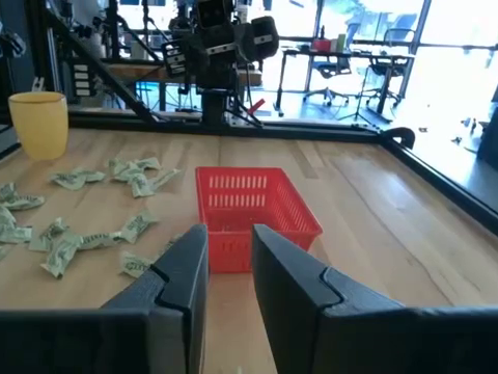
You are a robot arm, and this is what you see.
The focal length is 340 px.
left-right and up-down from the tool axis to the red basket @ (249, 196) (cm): 4.7 to the right, 11.2 down
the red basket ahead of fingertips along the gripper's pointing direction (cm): 31.2
